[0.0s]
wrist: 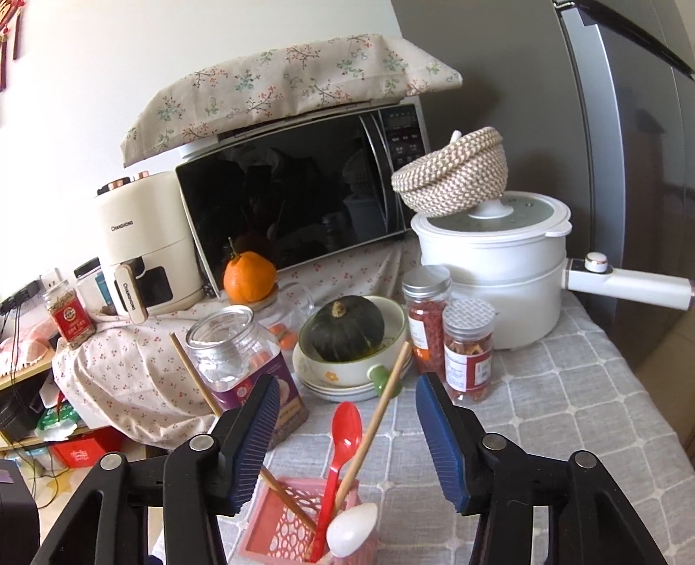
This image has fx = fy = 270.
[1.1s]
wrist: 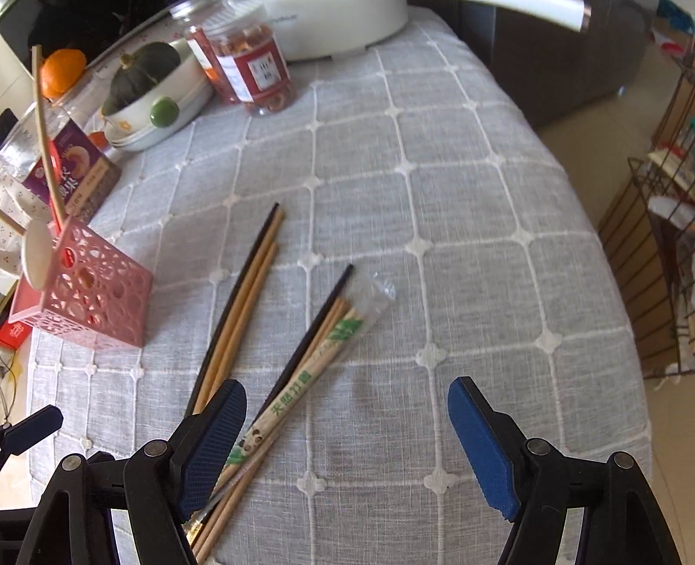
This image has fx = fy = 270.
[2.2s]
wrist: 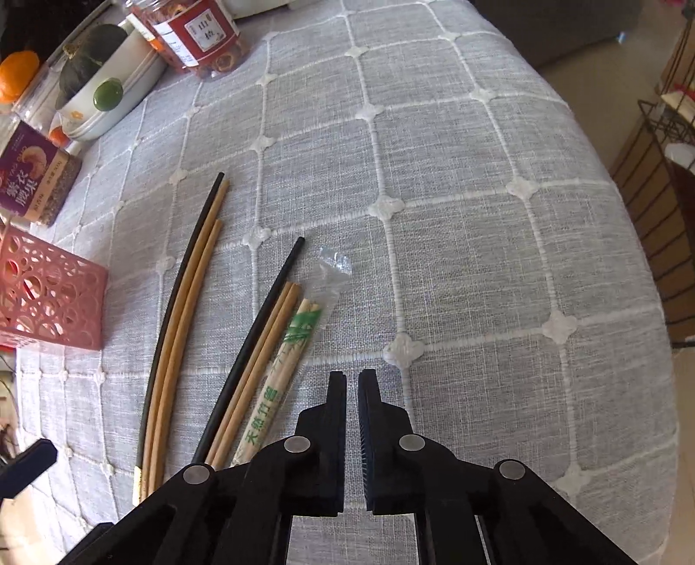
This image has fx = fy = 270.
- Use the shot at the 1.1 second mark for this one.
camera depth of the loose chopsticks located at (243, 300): 207 mm
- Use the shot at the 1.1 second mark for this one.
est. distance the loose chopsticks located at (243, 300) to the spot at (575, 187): 671 mm
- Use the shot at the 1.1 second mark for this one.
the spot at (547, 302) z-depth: 169 mm
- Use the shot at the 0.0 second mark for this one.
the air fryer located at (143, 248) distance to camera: 534 mm
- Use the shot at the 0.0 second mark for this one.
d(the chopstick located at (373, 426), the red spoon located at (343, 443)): 35 mm
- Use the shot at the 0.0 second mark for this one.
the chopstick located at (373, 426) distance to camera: 179 mm
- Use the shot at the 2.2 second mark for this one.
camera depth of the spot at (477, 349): 128 mm
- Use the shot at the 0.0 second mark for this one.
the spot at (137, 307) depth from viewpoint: 511 mm
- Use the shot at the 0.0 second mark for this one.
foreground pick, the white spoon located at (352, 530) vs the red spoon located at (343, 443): the white spoon
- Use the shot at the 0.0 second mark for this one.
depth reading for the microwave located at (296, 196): 540 mm
